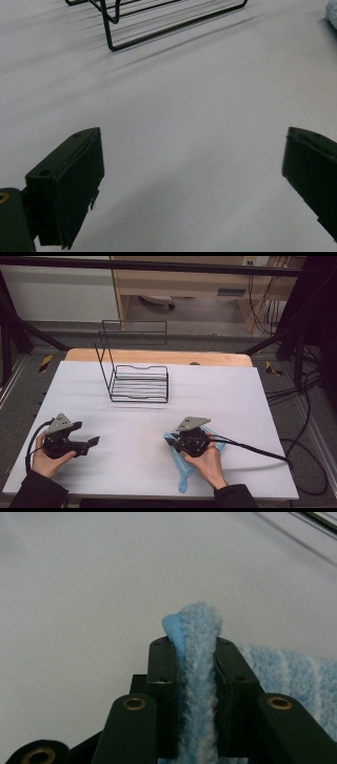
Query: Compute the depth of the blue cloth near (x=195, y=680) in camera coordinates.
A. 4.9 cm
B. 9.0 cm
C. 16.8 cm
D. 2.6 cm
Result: B
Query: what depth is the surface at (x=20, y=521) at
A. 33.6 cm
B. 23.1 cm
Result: B
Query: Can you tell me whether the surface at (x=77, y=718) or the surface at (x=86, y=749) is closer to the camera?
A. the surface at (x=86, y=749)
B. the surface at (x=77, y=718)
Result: A
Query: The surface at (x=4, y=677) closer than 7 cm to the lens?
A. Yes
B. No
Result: B
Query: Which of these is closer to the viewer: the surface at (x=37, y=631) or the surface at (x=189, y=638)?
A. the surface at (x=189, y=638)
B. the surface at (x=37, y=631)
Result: A
